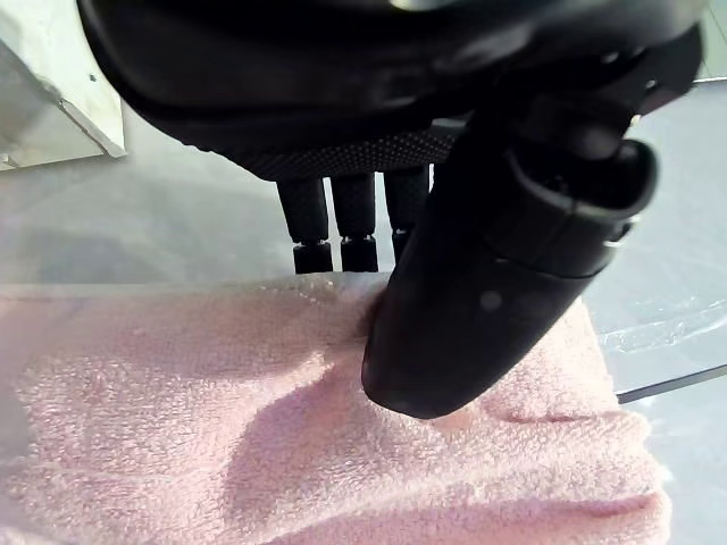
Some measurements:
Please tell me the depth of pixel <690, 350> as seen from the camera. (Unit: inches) Pixel <690, 350> sits about 9.5 inches away.
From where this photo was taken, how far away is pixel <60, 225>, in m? It's about 0.209 metres away.
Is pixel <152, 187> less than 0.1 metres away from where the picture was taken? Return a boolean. false
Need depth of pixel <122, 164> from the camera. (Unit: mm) Pixel <122, 164> sits about 222 millimetres away.
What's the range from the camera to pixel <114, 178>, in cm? Roughly 22.0 centimetres.
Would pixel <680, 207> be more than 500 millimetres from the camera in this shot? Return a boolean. false
